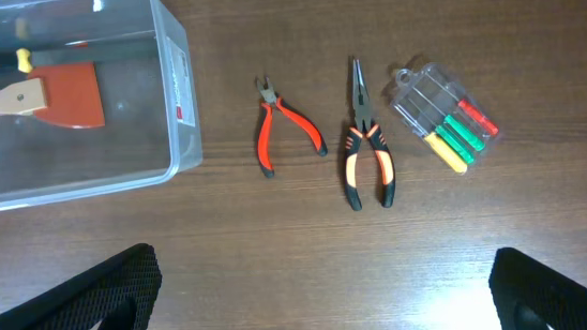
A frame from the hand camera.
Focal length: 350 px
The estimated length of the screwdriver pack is 13.5 cm.
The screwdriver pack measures 7.6 cm across.
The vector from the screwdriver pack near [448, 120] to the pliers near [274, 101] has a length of 19.6 cm.
